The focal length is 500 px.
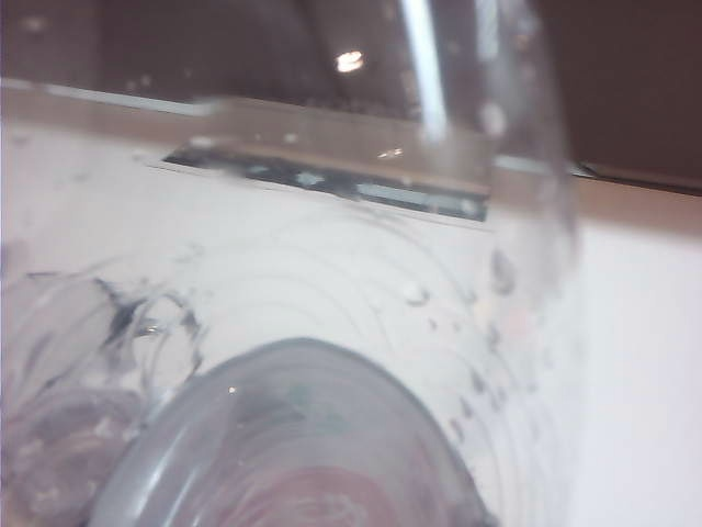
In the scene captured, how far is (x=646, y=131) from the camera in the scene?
1.678 ft

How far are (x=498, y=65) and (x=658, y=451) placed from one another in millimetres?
399

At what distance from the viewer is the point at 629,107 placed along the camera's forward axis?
1.647 ft

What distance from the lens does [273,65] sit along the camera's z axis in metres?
0.59

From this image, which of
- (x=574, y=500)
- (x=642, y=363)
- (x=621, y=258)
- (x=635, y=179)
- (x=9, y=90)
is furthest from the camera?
(x=9, y=90)

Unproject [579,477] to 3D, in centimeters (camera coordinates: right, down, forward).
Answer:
(11.9, 11.5, 26.9)

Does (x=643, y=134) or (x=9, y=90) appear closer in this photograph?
(x=643, y=134)

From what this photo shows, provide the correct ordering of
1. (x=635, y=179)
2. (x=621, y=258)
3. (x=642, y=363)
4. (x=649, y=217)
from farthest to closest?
(x=635, y=179) → (x=649, y=217) → (x=621, y=258) → (x=642, y=363)

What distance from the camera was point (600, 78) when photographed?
1.618 feet

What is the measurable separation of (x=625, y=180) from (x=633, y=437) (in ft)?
1.19

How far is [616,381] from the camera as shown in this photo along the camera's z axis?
1.066 ft

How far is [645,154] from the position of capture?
0.53 meters

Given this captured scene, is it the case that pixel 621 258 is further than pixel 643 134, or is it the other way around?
pixel 643 134

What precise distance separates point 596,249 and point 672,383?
0.512 feet

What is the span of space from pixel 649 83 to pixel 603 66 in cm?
4.7

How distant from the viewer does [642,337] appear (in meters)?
0.36

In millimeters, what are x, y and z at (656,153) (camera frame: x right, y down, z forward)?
(312, -113, 522)

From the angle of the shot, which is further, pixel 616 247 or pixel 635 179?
pixel 635 179

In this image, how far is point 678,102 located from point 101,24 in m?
0.66

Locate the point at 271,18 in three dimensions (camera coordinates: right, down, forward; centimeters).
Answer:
(-9.5, -27.0, 55.6)

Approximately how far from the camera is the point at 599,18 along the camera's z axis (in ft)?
1.51

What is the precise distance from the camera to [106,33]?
0.63 m

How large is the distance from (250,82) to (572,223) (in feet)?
1.33
